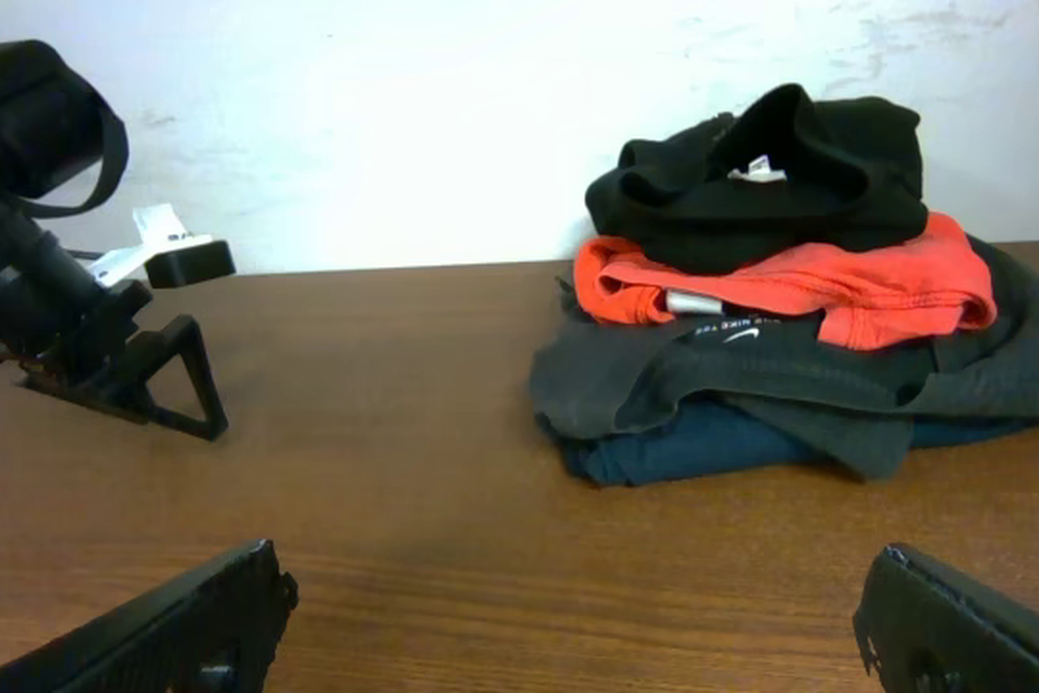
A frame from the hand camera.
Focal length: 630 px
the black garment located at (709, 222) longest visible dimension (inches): 8
